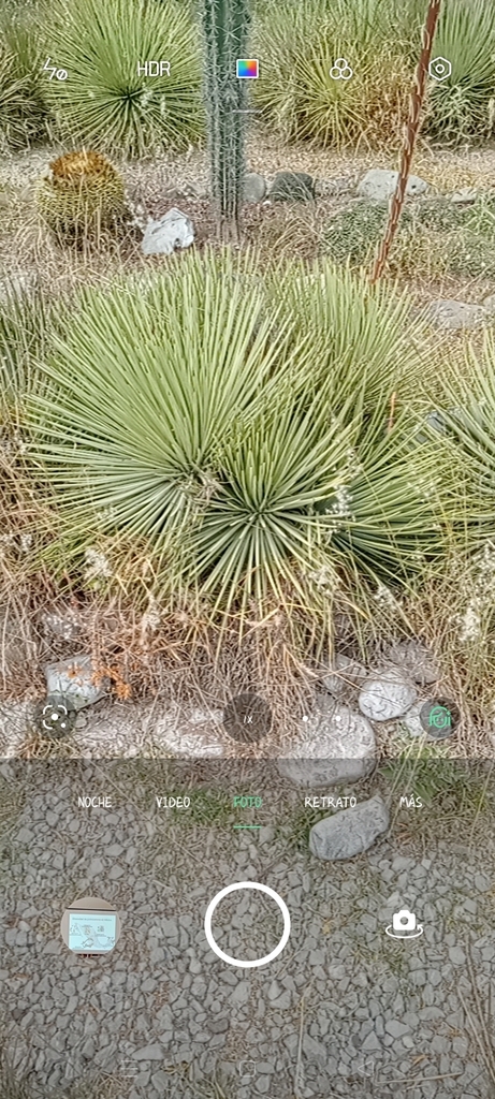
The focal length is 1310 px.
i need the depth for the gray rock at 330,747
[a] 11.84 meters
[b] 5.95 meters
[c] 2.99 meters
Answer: c
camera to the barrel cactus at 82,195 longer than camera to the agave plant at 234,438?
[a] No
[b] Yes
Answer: b
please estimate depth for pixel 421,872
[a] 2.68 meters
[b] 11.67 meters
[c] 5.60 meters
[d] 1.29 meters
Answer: a
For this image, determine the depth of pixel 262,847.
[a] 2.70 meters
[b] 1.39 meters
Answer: a
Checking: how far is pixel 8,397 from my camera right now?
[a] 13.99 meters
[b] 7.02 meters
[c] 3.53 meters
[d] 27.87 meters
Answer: c
